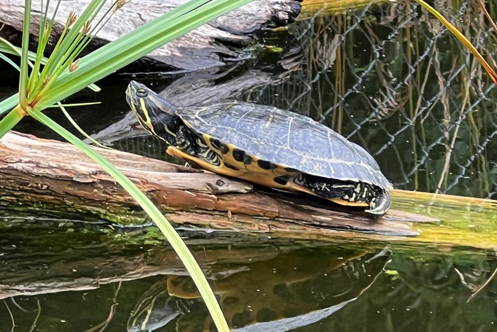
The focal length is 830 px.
The spot at x=212, y=12 and the turtle at x=264, y=148 are 11.3 inches apart.
The spot at x=318, y=267 and the spot at x=84, y=175 sit about 9.2 inches from each other.
Given the spot at x=212, y=12 and the spot at x=0, y=216, the farther one from the lens is the spot at x=0, y=216.
The spot at x=318, y=267 has a depth from the camera of 29.6 inches.
The range from the camera to the turtle is 30.3 inches.
Measured from the camera, the spot at x=84, y=175 is 30.4 inches away.
